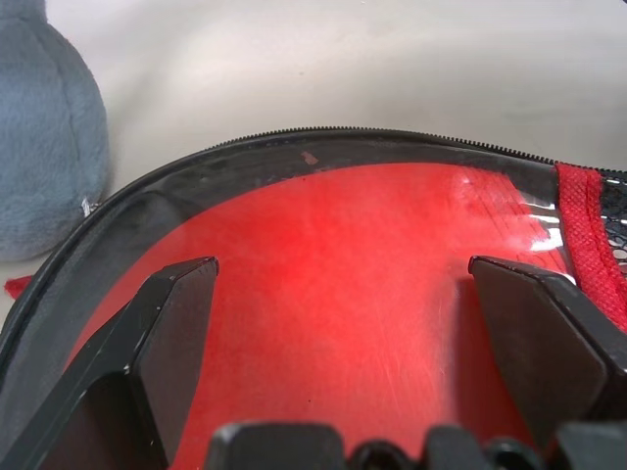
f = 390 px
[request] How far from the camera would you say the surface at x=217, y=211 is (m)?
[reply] about 0.133 m
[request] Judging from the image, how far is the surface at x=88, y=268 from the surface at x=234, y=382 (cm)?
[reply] about 6.0 cm
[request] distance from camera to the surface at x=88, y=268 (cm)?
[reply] about 11.9 cm
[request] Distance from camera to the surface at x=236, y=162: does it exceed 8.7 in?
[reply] no
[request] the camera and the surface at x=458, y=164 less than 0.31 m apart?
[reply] yes
